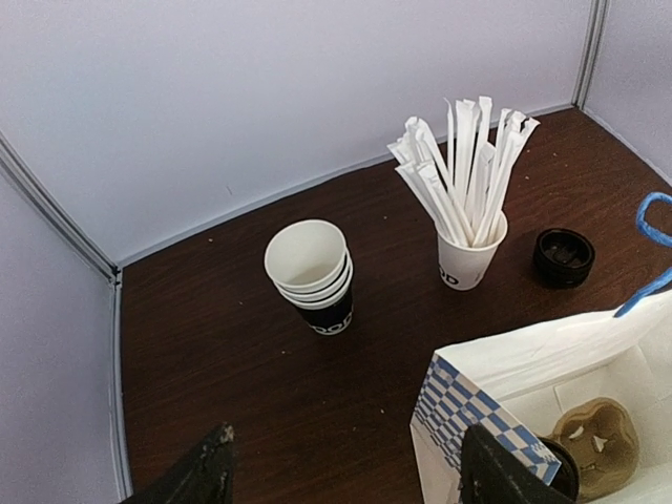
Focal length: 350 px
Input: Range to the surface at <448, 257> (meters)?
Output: The camera is 0.414 meters from the surface at <448, 257>.
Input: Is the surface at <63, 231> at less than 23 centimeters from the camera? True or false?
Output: False
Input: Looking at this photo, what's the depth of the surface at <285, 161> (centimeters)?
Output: 62.0 centimeters, roughly.
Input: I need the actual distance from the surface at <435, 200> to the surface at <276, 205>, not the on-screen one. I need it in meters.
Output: Straight line: 0.373 meters.
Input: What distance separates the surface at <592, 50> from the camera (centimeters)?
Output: 59.9 centimeters.
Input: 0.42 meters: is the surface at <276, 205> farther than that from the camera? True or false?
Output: True
